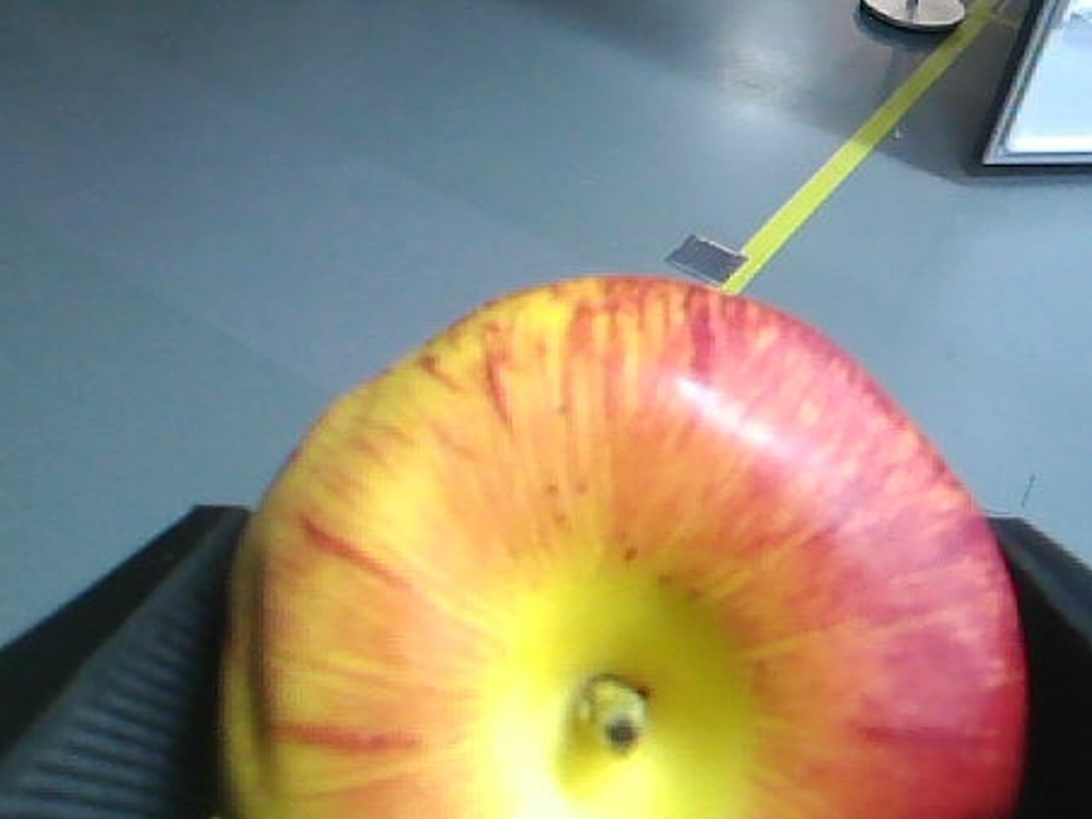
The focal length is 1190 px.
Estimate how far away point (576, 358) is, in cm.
10.3
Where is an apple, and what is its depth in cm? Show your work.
Location: (626, 614)
Edges: (230, 597), (1011, 597)
Size in the image = 1011 - 230 = 781 px
Physical size: about 6.6 cm
Depth = focal length * physical size / size in the image = 1190 * 6.6 / 781 = 10.1 cm
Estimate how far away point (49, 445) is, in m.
1.64
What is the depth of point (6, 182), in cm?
208.3
